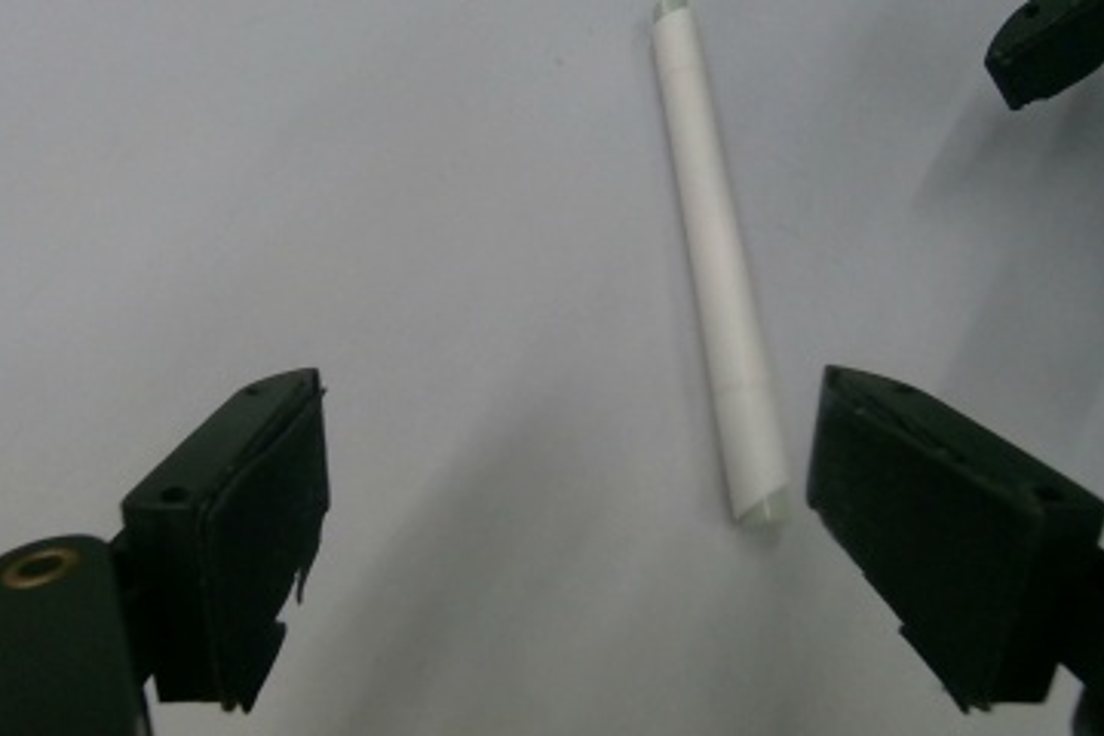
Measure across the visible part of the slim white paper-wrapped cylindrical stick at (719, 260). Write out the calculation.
Physical size ≈ 1.3 cm
Edge pixels: (691, 266), (742, 257)
Apparent size = √((742 - 691)² + (266 - 257)²) = 52 px
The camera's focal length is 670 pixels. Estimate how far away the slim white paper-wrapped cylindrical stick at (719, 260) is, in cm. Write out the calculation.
Depth = focal length · physical size / apparent size = 670 · 1.3 / 52 = 16.8 cm
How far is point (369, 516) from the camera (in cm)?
14.7
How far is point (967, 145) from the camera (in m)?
0.176
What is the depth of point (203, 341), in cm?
16.5
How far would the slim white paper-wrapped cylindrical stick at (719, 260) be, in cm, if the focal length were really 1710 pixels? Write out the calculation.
Depth = focal length · physical size / apparent size = 1710 · 1.3 / 52 = 42.8 cm
